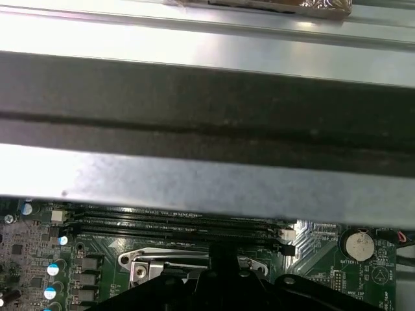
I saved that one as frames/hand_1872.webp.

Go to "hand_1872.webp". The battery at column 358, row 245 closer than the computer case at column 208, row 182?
no
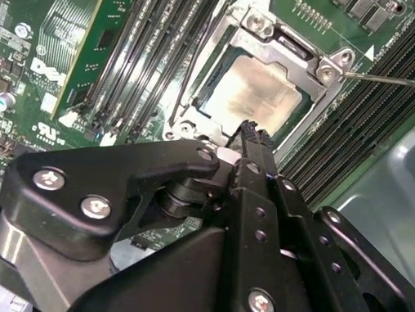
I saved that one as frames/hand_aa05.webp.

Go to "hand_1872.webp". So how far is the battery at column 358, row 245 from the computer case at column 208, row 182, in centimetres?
Roughly 18.5cm in a straight line.
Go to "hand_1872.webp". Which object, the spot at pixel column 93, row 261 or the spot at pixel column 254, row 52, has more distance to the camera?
The spot at pixel column 254, row 52, by depth.
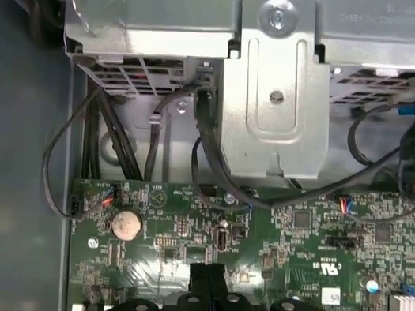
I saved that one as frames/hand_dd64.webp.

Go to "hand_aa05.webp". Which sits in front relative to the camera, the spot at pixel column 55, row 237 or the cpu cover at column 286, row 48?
The spot at pixel column 55, row 237, it seems.
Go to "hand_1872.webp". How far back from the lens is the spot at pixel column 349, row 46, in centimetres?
The spot at pixel column 349, row 46 sits about 21.9cm away.
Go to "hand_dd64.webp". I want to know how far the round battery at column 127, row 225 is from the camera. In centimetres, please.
Its depth is about 21.1cm.
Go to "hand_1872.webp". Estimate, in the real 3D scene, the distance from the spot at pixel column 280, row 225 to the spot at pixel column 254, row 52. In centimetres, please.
I get 14.4cm.
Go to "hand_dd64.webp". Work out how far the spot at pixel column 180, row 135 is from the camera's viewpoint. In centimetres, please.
Close to 23.6cm.
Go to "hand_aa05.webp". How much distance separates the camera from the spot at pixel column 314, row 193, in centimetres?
It's about 21.4cm away.
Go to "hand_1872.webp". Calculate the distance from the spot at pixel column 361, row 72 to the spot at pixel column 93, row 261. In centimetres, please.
Close to 25.5cm.
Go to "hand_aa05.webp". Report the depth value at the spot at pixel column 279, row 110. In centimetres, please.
It's roughly 18.0cm from the lens.
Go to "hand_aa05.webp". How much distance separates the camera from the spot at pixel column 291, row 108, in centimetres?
Looks like 17.9cm.
